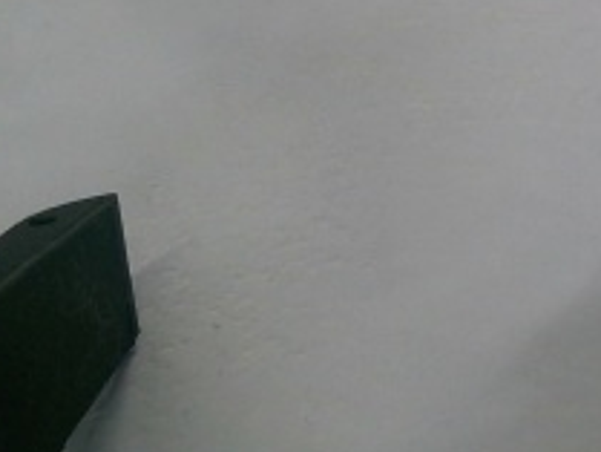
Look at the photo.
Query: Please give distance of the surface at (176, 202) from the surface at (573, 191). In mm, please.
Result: 68
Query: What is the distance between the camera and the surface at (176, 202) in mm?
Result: 111
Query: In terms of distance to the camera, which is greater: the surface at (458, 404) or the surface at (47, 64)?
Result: surface at (47, 64)
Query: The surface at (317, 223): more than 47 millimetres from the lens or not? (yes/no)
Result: Yes.
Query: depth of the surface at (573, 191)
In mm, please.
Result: 103
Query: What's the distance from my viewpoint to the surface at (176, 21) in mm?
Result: 128
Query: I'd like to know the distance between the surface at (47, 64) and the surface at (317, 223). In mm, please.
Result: 62
